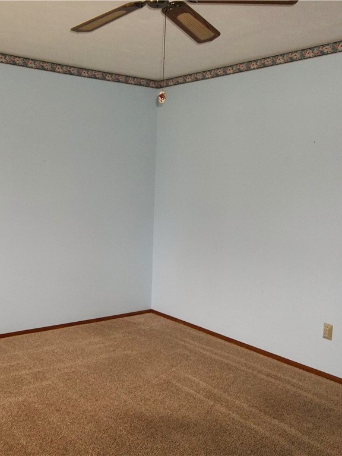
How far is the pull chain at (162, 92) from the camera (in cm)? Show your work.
Edges: (163, 14), (163, 104)
Physical size ~ 37.2 cm
Apparent size = 104 - 14 = 90 px
Focal length ~ 470 px
Depth = focal length * physical size / apparent size = 470 * 37.2 / 90 = 194.3 cm
